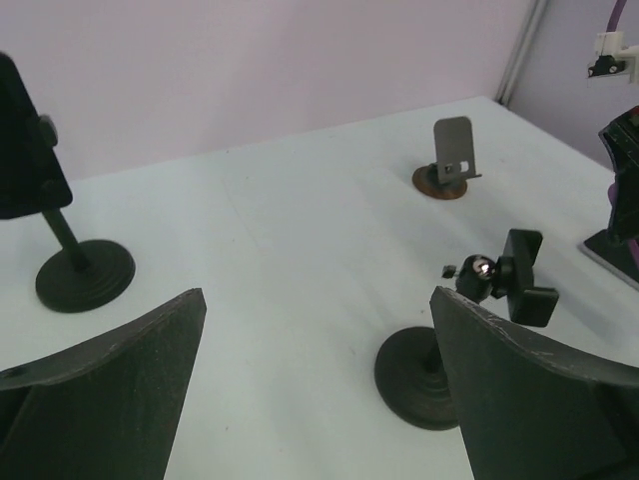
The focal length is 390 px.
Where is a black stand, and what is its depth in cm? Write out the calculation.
Location: (87, 274)
Opposite edges: (48, 260), (133, 269)
Size in the image = √((133 − 48)² + (269 − 260)²) = 85 px
Actual size ≈ 10.6 cm
Distance = focal length × actual size / size in the image = 390 × 10.6 / 85 = 48.6 cm
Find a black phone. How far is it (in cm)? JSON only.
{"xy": [34, 187], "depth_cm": 37.4}
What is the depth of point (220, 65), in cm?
62.0
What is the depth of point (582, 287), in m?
0.513
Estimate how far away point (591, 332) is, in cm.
46.4
